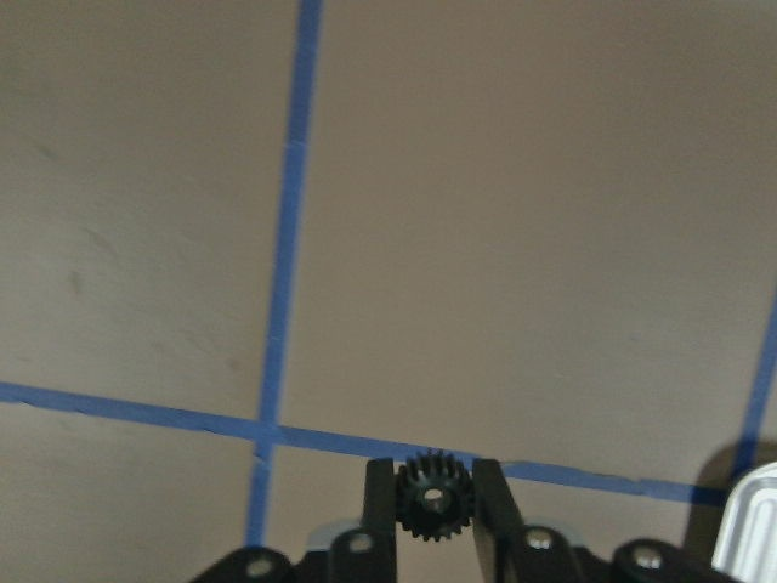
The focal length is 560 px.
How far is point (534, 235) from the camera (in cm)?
26.4
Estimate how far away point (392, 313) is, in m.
0.270
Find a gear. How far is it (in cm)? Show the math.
Position in the image: (435, 492)
Opposite edges: (396, 496), (474, 496)
Size in the image = 474 − 396 = 78 px
Actual size ≈ 1.9 cm
Distance from the camera = focal length × actual size ÷ size in the image = 560 × 1.9 ÷ 78 = 13.6 cm
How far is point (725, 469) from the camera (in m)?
0.287
